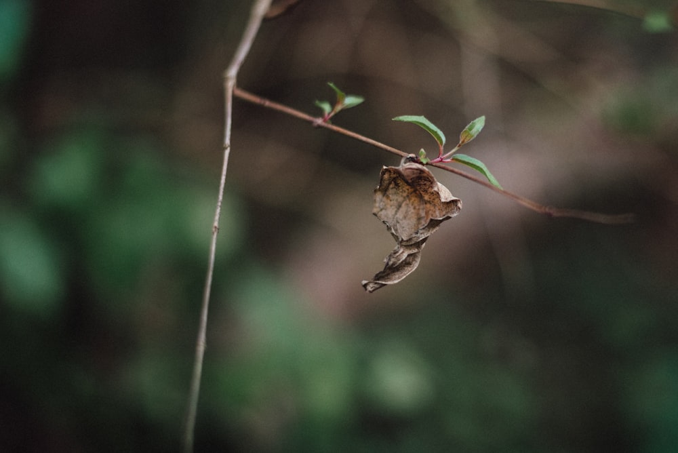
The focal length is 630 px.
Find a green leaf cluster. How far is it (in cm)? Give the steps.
Pixel: (451, 155)
Edges: (400, 116), (502, 188)
Apparent size = sqrt((502 - 400)**2 + (188 - 116)**2) = 125 px
Actual size ~ 3.9 cm
Distance = focal length * actual size / apparent size = 630 * 3.9 / 125 = 19.7 cm
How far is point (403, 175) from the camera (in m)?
0.20
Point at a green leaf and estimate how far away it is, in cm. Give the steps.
Pixel: (424, 126)
Edges: (396, 116), (444, 138)
Apparent size = sqrt((444 - 396)**2 + (138 - 116)**2) = 53 px
Actual size ~ 1.6 cm
Distance = focal length * actual size / apparent size = 630 * 1.6 / 53 = 19.0 cm
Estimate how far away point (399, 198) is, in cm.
20.0
